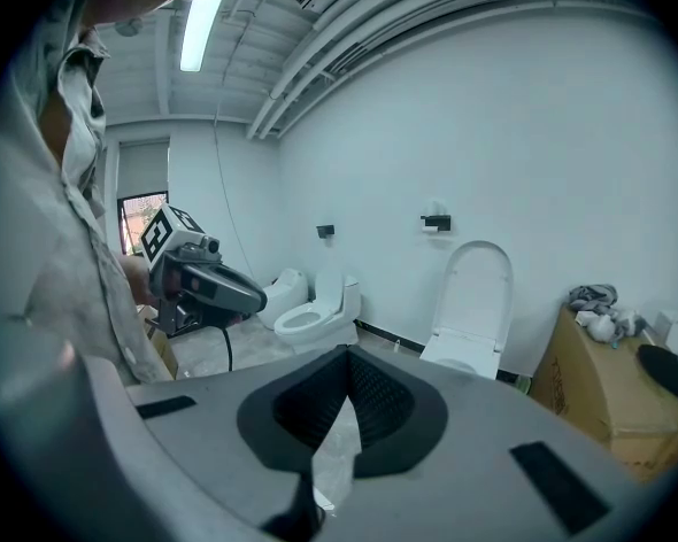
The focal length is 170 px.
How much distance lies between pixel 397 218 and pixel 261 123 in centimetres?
238.0

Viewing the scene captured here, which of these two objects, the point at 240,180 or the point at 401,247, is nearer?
the point at 401,247

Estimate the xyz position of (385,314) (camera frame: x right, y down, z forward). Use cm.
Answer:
(43.4, 40.8, 158.6)

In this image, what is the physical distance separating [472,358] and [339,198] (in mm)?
1675

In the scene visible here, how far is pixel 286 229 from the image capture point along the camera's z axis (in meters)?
2.690

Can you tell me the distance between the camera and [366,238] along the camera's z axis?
155.1cm

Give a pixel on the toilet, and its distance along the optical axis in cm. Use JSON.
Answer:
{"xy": [476, 320], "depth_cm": 76.3}

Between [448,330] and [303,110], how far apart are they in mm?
2634

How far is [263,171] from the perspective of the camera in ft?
7.709

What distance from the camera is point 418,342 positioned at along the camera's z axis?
137.1 centimetres

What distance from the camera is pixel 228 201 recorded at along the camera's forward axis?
2.119 m

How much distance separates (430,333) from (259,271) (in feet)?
7.788

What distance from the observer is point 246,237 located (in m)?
2.359

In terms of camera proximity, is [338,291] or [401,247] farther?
[338,291]

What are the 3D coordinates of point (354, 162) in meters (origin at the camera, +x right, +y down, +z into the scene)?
(0.134, -0.993, 1.429)

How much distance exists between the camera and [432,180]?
0.993 metres

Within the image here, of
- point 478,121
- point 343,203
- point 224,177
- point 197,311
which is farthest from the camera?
point 224,177

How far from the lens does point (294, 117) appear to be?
6.014 ft
